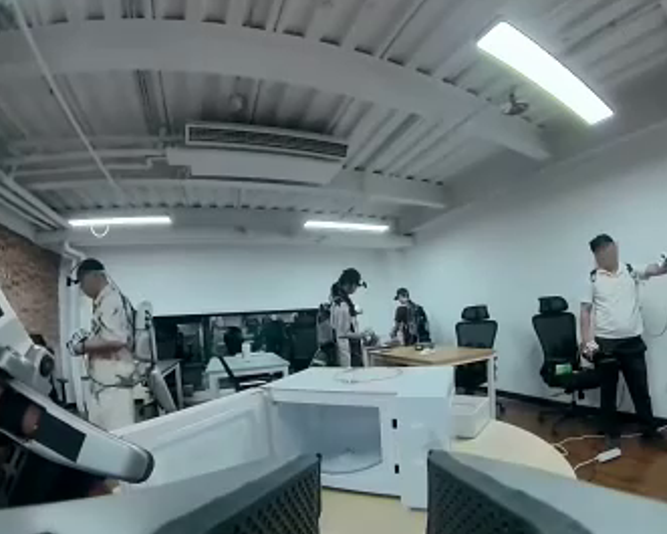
Relative to the camera, pixel (399, 478) sits at a depth of 0.53 m.
Between pixel (198, 357) and pixel (351, 404), the one more in the foreground is pixel (351, 404).
Of the two, pixel (383, 260) and pixel (299, 146), the one nearest the camera is pixel (299, 146).
From where the picture was taken, pixel (246, 321) is about 4.73 m away.
The estimated depth of pixel (563, 329) from the camera is 2.34 m.
The distance of pixel (563, 329) from pixel (383, 260) is about 3.44 m.
